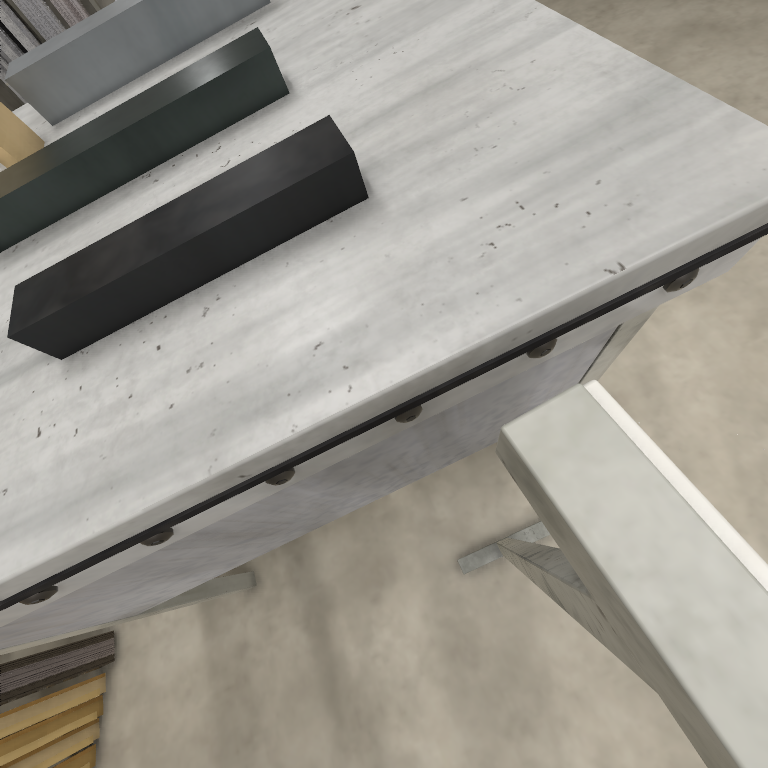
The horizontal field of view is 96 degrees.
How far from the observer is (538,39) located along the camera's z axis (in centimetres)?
32.0

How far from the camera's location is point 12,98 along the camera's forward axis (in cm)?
300.1

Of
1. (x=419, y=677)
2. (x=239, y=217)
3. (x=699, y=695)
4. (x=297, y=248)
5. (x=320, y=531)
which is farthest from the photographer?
(x=320, y=531)

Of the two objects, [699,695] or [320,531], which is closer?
[699,695]

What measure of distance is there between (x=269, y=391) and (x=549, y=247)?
0.215m

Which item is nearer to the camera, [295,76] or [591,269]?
[591,269]

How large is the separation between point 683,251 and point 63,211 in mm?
604

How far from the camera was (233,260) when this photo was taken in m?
0.292

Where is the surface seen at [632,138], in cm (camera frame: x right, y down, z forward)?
(18.0, -17.8, 24.9)

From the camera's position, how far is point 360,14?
42.4 cm

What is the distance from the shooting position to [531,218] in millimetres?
243

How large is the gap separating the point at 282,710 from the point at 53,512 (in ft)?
3.600

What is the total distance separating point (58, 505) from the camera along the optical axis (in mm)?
246

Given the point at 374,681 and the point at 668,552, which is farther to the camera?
the point at 374,681

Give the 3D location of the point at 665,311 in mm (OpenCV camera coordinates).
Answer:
(931, -240, 1137)

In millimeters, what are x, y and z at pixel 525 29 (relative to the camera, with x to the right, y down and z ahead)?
(136, -341, 331)

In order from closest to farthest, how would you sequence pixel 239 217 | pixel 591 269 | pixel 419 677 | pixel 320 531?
pixel 591 269, pixel 239 217, pixel 419 677, pixel 320 531

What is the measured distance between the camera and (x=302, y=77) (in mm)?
398

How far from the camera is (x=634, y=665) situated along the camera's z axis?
0.517 feet

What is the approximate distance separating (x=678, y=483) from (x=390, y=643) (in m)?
1.091

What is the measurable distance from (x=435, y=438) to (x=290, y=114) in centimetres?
42.0

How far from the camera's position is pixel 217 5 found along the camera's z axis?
1.601ft

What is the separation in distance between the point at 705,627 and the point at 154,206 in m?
0.509
